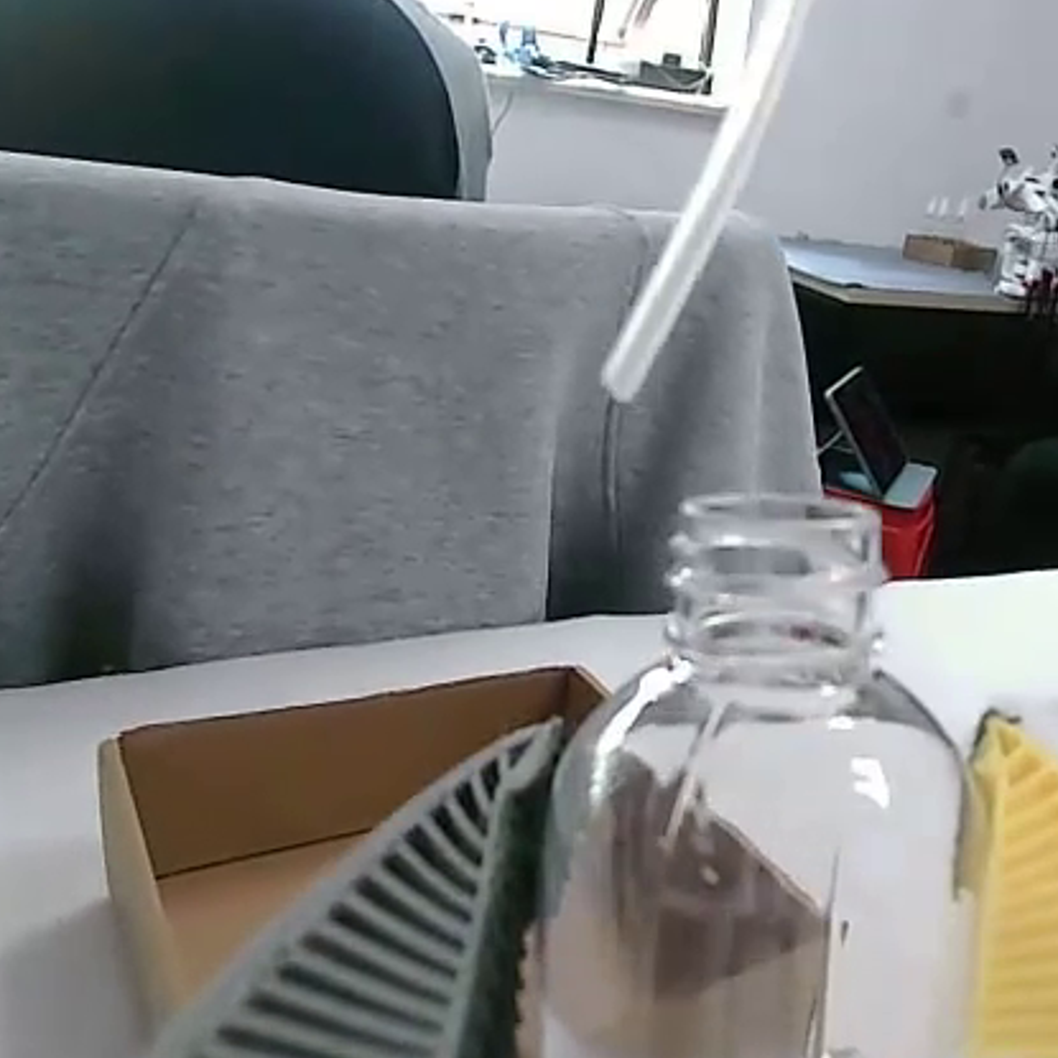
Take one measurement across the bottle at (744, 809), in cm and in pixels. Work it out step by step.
Physical size ≈ 4.0 cm
Endpoints: (551, 809), (967, 809)
Apparent size = 967 − 551 = 416 px
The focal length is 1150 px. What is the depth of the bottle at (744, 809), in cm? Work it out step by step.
Distance from the camera = focal length × physical size ÷ apparent size = 1150 × 4.0 ÷ 416 = 11.1 cm
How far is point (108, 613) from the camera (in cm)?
50.0
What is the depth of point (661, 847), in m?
0.105
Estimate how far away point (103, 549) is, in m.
0.488
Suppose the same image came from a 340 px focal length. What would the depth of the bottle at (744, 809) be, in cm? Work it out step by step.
Distance from the camera = focal length × physical size ÷ apparent size = 340 × 4.0 ÷ 416 = 3.3 cm
